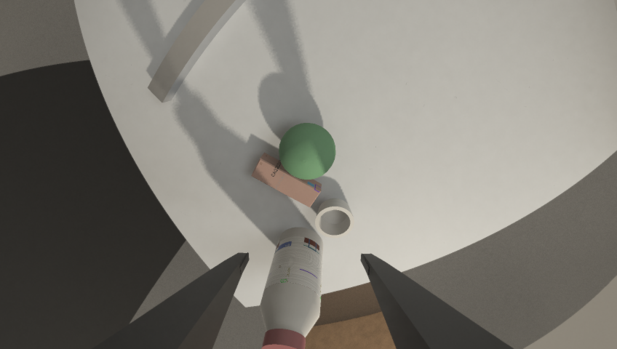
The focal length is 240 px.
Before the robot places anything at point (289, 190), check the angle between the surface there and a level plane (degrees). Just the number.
0
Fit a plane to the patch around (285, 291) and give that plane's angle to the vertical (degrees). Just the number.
2
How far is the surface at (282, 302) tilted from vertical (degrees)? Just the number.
24
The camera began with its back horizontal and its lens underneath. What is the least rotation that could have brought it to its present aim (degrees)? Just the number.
24
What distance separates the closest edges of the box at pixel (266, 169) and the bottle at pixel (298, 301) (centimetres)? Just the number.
3
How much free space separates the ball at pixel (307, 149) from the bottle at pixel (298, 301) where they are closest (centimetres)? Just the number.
7
